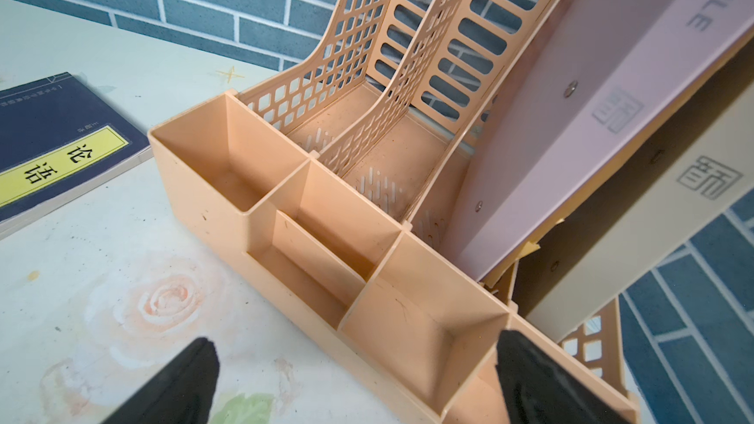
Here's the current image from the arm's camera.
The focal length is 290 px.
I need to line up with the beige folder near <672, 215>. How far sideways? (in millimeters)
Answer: Right 139 mm
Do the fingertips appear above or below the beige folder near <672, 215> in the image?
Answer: Below
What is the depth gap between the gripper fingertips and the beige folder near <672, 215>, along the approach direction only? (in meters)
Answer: Approx. 0.044 m
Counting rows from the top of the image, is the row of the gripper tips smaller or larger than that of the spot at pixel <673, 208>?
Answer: Larger
